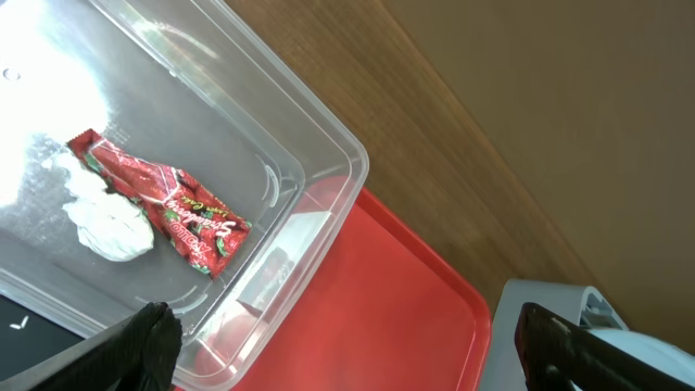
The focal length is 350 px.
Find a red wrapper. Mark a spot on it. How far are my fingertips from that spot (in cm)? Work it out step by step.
Where the fingertips would meet: at (344, 321), depth ~ 9.5 cm
Red wrapper: at (206, 231), depth ~ 27.4 cm
Ahead = object depth - fingertip depth = 27.4 - 9.5 = 17.9 cm
Right of the fingertips ~ -10.9 cm
Down from the fingertips ~ -0.6 cm
Distance = sqrt(ahead**2 + right**2 + down**2) = sqrt(17.9**2 + (-10.9)**2 + (-0.6)**2) = 21.0 cm
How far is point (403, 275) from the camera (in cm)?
39.0
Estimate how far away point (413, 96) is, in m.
0.457
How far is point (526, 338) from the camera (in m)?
0.090
